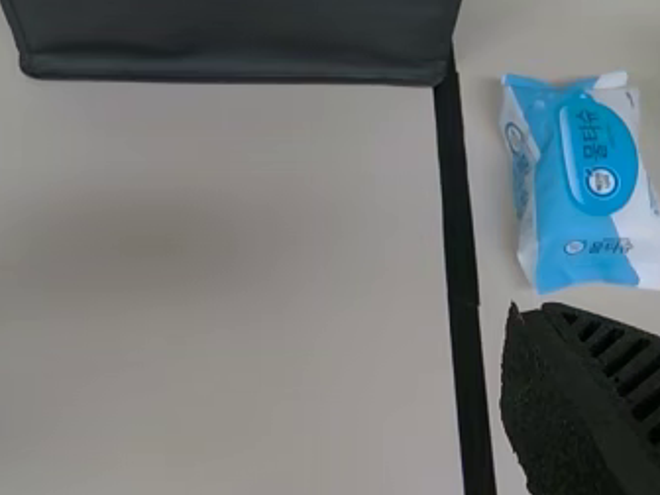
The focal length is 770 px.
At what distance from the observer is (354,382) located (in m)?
0.447

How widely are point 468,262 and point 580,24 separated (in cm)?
22.1

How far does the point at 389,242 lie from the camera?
489mm

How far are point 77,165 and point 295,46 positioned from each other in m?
0.164

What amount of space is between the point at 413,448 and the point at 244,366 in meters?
0.107

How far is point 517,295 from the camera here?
18.84 inches

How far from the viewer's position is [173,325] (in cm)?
45.6

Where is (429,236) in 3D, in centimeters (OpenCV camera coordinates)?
(6.2, -0.6, 49.3)

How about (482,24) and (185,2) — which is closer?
(185,2)

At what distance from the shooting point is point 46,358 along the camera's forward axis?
1.449 feet

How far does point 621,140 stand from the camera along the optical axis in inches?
18.24

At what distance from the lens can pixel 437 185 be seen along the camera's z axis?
0.510 metres

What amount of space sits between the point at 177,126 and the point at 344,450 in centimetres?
24.2

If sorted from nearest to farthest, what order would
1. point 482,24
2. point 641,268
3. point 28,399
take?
point 28,399 → point 641,268 → point 482,24

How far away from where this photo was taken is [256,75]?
1.742 ft

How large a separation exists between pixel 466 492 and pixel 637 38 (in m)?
0.360

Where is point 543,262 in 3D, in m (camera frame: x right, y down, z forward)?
(0.124, 0.009, 0.457)

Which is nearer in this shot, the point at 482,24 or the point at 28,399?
the point at 28,399

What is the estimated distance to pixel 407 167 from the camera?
1.690ft

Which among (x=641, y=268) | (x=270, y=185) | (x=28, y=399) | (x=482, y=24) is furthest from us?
(x=482, y=24)

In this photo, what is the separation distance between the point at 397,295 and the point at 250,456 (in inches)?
5.17

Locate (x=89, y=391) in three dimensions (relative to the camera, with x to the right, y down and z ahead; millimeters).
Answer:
(-138, 83, 434)

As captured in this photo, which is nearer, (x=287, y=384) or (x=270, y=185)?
(x=287, y=384)
